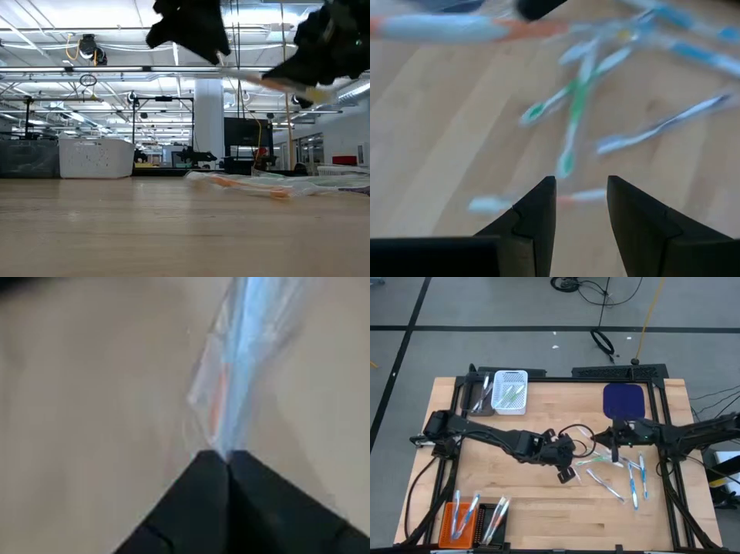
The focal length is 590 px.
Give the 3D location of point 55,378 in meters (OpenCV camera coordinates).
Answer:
(-0.104, -0.030, 0.465)

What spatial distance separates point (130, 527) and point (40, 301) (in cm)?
33.6

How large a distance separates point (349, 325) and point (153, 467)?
0.158 meters

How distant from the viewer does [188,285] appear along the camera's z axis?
1.644ft

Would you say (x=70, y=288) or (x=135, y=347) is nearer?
(x=135, y=347)

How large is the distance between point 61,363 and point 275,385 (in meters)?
0.195

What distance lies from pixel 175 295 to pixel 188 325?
0.053 m

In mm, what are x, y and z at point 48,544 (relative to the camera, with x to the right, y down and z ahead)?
(-77, 72, 334)

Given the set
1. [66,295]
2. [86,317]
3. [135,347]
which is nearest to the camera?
[135,347]

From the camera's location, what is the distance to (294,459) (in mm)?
318

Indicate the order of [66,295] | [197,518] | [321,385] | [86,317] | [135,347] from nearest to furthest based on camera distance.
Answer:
[197,518]
[321,385]
[135,347]
[86,317]
[66,295]

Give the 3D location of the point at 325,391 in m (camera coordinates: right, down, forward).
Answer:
(0.082, -0.015, 0.349)

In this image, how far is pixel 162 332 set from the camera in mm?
458

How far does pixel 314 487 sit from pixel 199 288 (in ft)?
0.797

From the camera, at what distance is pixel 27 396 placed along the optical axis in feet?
1.503

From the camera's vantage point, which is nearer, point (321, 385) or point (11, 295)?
point (321, 385)

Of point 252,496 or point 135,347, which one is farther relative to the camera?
point 135,347

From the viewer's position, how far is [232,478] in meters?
0.092

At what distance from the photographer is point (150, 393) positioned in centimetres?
40.7

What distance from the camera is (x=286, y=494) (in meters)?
0.085

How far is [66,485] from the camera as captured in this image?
1.198ft

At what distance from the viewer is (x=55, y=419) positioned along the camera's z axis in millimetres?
422

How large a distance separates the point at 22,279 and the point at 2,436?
26.8 cm
